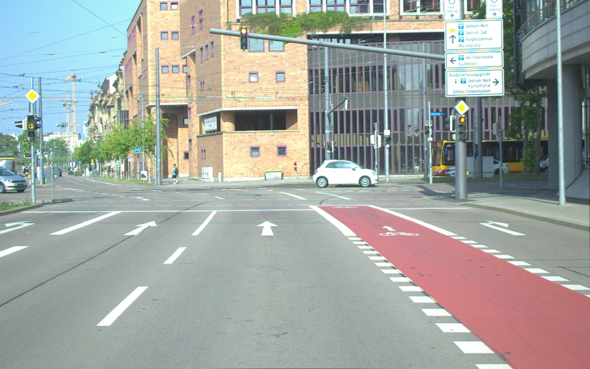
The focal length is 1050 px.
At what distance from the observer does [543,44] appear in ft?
131

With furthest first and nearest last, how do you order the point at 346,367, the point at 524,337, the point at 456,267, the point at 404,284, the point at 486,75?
the point at 486,75 → the point at 456,267 → the point at 404,284 → the point at 524,337 → the point at 346,367

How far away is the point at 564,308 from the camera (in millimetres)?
11071

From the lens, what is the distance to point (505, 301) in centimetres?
1164

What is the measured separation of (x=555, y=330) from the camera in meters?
9.66

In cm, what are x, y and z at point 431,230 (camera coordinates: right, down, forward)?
(303, 107, 2305)

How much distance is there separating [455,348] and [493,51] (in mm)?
32759

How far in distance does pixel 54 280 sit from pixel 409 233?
10.3m

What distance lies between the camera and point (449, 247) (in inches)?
740

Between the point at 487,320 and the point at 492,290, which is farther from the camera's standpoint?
the point at 492,290

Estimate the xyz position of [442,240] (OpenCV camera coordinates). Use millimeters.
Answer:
(2881, 1138, 20325)

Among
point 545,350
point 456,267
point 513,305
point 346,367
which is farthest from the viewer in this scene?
point 456,267

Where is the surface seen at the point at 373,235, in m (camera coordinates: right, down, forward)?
(1.64, 1.12, 21.50)

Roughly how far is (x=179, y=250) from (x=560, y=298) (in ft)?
25.3

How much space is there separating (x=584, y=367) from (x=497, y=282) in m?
5.53

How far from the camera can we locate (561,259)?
54.6 feet

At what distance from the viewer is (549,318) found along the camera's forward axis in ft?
34.0

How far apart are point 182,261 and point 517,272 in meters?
5.03

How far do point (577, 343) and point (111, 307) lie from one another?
4704mm

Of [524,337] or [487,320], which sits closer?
[524,337]

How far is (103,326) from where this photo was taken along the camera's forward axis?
9.71 m

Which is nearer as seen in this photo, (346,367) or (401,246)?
(346,367)

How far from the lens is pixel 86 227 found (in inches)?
933
